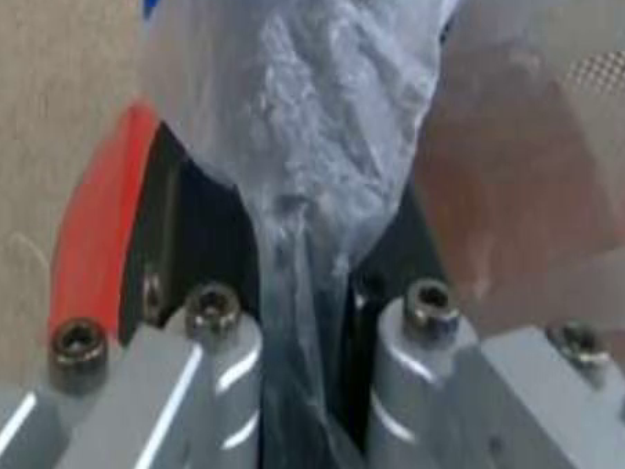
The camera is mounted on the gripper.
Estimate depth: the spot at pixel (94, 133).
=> 0.425 m
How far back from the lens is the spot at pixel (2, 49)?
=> 0.402 m
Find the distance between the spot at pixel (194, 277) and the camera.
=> 0.100 m
